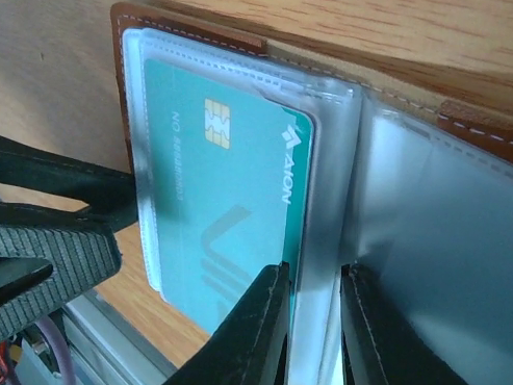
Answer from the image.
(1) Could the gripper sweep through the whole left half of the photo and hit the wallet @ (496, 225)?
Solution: no
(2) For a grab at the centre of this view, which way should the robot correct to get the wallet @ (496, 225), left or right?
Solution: right
